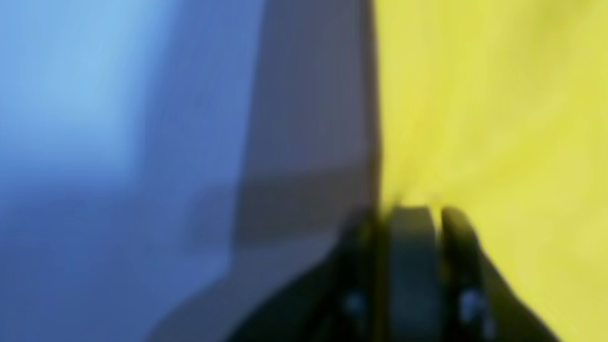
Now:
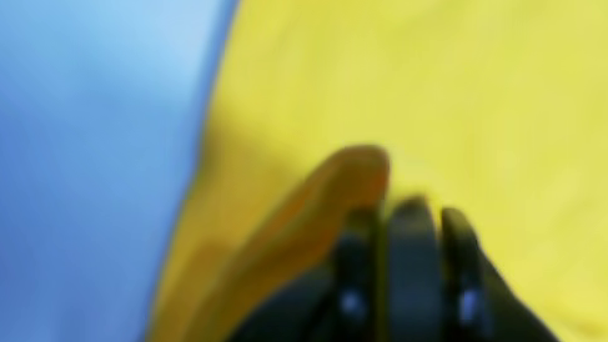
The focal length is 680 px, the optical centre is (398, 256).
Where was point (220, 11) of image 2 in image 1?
out of view
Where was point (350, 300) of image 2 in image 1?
on the gripper
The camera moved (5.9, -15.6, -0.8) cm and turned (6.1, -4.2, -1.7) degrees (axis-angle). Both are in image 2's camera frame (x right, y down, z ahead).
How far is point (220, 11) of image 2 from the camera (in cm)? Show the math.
Match in image 1: out of view, so can't triangulate
Depth ~ 18.7 cm
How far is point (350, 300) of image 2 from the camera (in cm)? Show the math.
Match in image 1: it moves with the camera, so can't triangulate
Depth ~ 9.5 cm
